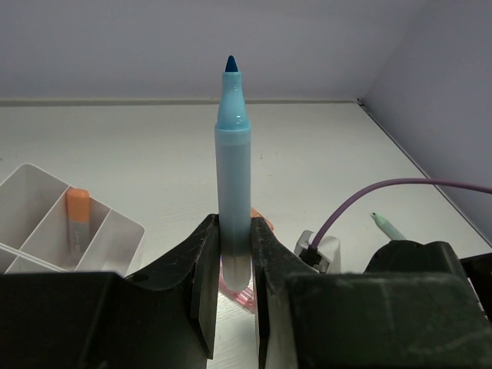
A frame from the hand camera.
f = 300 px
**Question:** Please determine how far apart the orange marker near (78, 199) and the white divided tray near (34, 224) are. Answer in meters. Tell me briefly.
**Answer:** 0.084 m or so.

